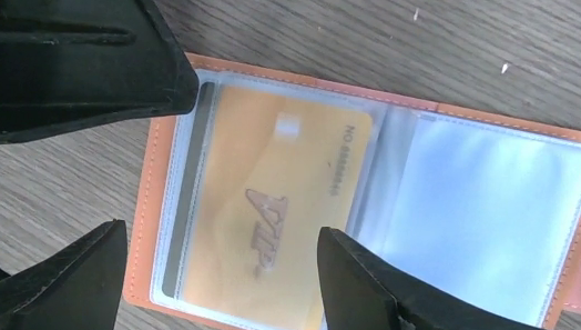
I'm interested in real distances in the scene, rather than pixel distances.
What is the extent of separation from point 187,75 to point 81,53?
38 millimetres

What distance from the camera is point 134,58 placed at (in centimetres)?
13.4

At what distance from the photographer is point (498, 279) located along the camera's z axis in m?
0.176

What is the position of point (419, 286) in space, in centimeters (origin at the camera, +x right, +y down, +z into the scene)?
(2.5, 2.4, 10.0)

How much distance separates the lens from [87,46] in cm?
12.1

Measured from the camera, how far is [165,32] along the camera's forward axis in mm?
138

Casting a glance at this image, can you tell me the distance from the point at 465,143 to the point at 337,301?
0.076 metres

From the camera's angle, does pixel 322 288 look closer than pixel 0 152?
Yes

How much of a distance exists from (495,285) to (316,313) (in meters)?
0.063

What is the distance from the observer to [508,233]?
17.3 centimetres

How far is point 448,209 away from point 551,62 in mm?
59

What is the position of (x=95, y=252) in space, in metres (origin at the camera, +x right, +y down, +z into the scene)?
(-0.049, 0.022, 0.114)

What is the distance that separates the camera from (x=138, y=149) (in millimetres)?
188

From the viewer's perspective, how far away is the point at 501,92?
0.175 meters

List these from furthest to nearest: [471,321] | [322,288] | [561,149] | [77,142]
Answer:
[77,142] > [561,149] > [322,288] > [471,321]

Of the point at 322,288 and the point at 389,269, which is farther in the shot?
the point at 322,288

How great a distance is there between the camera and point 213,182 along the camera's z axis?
187 millimetres

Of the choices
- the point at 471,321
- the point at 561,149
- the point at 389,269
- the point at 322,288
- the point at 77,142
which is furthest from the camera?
the point at 77,142

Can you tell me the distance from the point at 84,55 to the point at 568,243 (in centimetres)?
16.5

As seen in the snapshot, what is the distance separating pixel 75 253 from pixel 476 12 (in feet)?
0.486

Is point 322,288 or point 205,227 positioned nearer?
point 322,288

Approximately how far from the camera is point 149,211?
191mm

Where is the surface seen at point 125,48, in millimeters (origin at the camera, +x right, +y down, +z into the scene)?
(-46, -33, 130)
